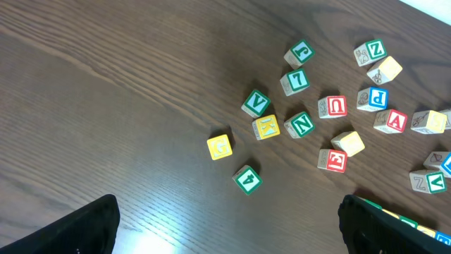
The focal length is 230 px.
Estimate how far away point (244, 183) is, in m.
0.325
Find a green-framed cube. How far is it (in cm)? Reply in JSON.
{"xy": [256, 104], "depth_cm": 33.6}
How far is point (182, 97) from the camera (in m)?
0.359
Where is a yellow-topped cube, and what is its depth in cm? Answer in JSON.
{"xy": [220, 147], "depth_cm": 32.6}
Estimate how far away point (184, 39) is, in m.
0.367
